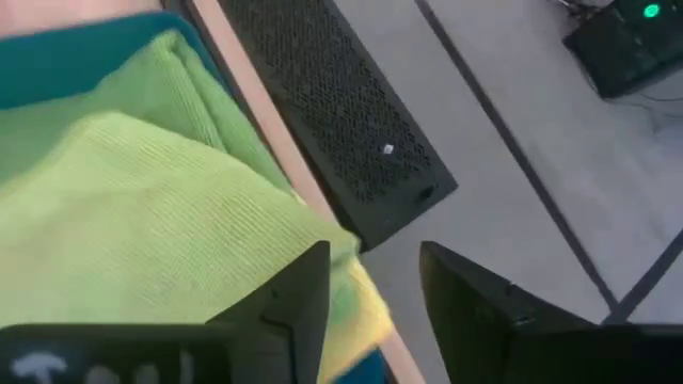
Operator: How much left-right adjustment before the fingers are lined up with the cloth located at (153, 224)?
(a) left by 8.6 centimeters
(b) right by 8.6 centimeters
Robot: a
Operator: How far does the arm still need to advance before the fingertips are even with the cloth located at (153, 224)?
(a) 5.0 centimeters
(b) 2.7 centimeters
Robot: b
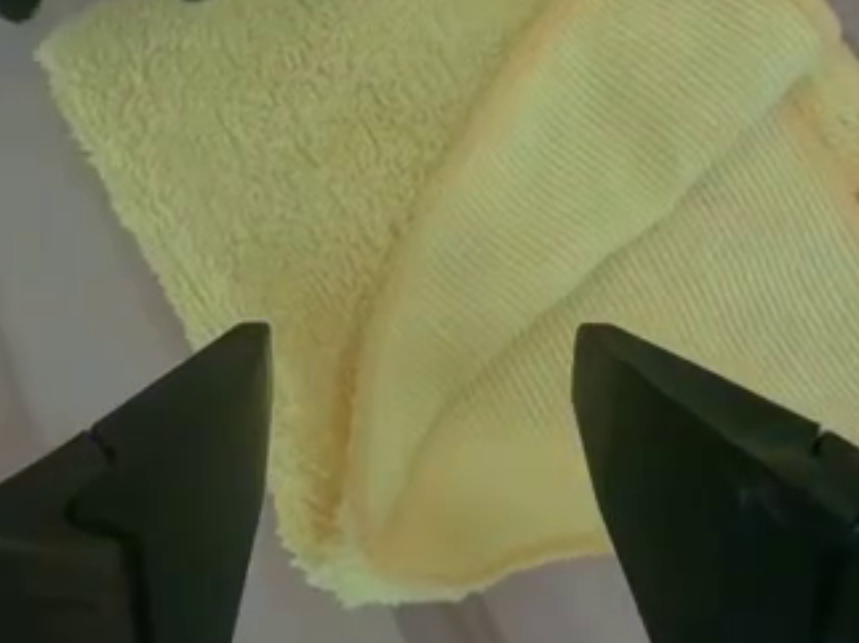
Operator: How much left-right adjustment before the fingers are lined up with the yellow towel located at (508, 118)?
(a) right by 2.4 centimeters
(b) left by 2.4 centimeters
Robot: a
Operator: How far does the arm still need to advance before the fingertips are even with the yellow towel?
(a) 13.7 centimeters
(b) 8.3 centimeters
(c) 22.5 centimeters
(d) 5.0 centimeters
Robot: b
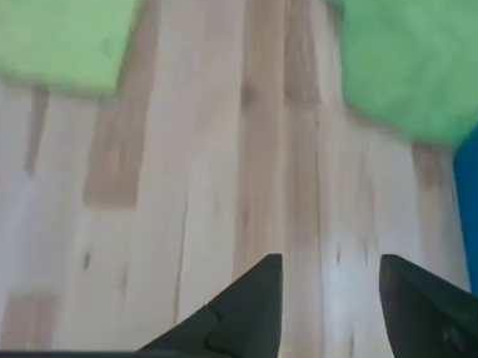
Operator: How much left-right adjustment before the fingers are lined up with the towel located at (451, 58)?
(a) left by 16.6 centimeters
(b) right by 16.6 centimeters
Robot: b
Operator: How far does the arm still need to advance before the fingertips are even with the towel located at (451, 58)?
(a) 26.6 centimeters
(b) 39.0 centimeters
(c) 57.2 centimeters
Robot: b
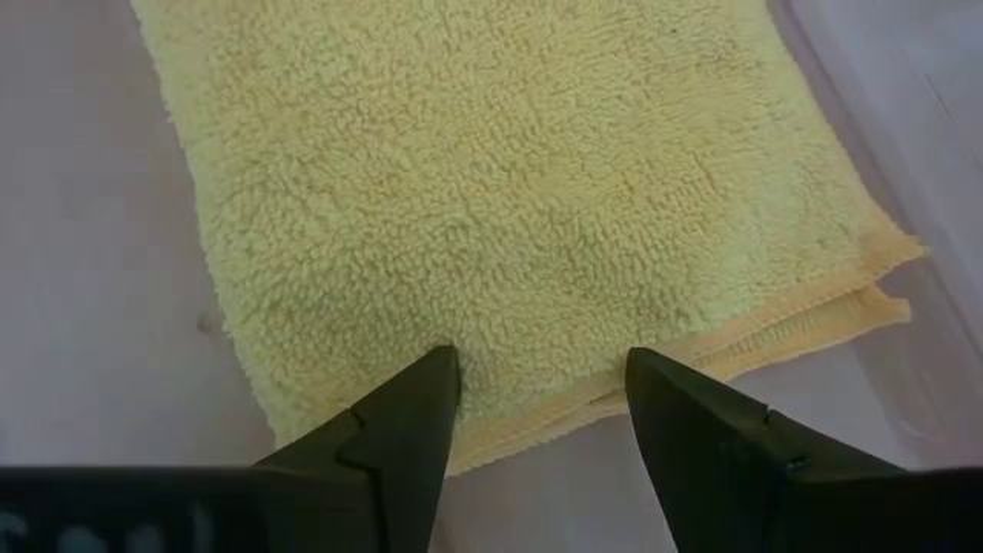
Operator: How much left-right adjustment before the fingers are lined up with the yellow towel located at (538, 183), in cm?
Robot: Left by 0.1 centimeters.
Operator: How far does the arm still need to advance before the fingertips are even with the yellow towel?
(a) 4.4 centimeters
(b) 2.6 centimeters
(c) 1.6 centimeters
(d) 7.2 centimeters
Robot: c
